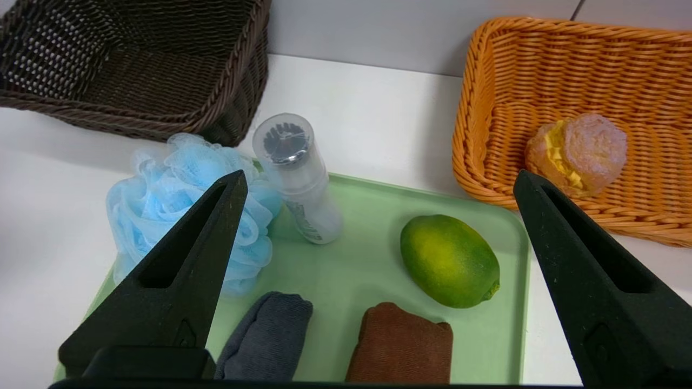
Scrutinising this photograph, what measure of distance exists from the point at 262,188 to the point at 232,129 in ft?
0.335

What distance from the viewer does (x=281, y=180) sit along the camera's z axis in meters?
0.223

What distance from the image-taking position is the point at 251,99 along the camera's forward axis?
38.2 cm

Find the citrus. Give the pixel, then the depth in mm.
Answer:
(448, 260), 264 mm

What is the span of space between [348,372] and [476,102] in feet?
0.771

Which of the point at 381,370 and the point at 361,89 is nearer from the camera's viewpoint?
the point at 381,370

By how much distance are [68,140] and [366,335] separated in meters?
0.442

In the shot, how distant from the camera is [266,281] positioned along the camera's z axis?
33.4 cm

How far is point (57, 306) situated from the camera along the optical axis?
0.340m

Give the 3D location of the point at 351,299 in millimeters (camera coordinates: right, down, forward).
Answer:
(2, 92, 323)

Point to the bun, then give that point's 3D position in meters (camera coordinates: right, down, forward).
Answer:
(578, 153), at (0.186, -0.037, 0.283)

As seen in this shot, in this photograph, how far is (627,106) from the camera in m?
0.351

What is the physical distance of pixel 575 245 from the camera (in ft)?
0.290

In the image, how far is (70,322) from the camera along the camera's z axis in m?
0.332

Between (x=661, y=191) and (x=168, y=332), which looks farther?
(x=661, y=191)

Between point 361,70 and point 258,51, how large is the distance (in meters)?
0.129

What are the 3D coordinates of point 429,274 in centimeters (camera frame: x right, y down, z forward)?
(6.2, 5.8, 27.0)

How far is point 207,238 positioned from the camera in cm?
9.3

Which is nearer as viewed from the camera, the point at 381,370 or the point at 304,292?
the point at 381,370
